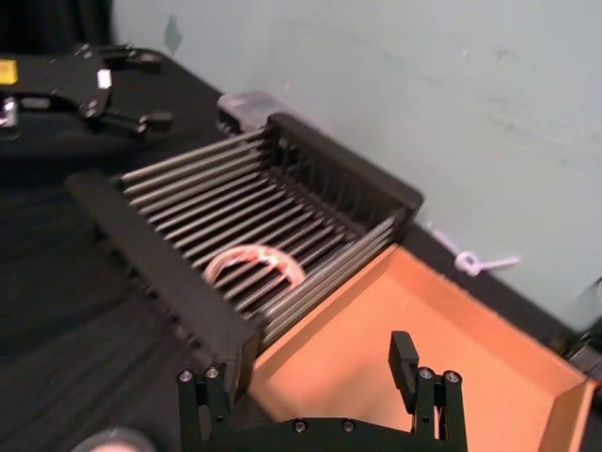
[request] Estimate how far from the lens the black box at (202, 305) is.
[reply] Roughly 23.6 cm from the viewpoint.
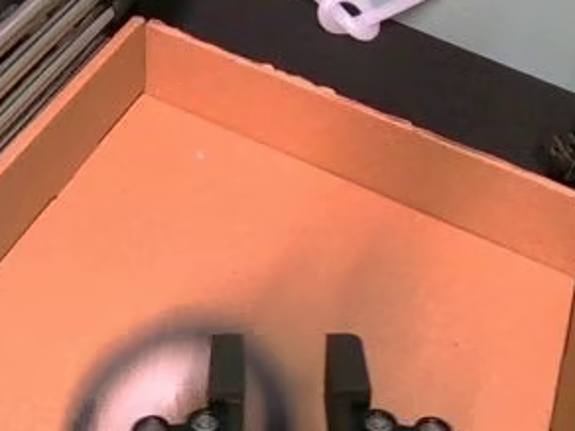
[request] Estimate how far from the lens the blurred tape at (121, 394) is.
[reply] Roughly 24.8 cm from the viewpoint.
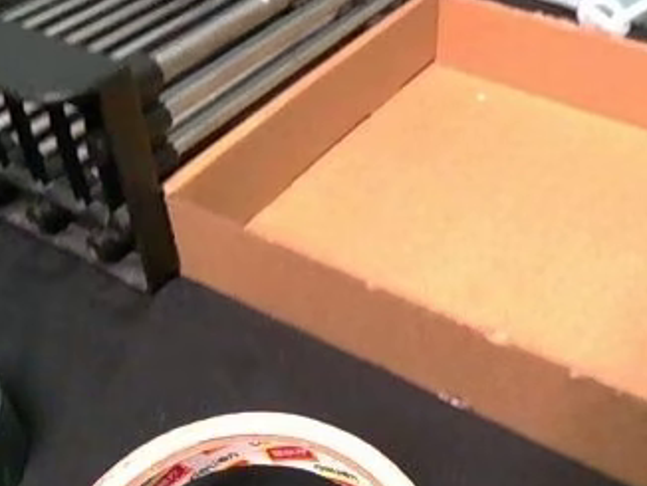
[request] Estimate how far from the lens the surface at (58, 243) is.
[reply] Roughly 31.3 cm from the viewpoint.
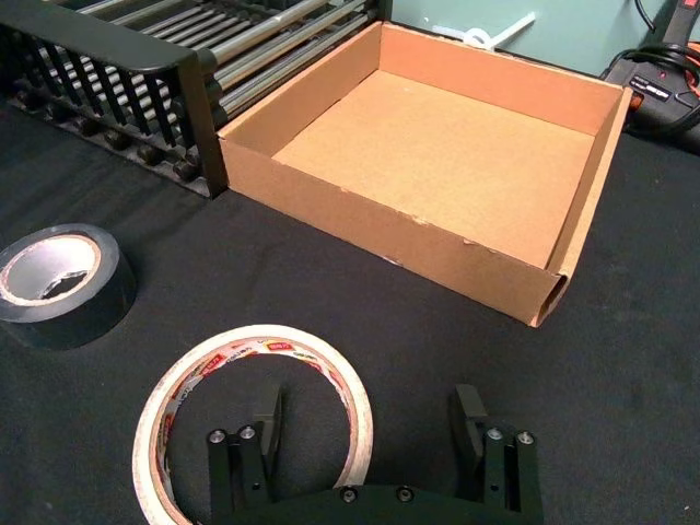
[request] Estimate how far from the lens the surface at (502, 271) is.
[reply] Roughly 19.7 cm from the viewpoint.
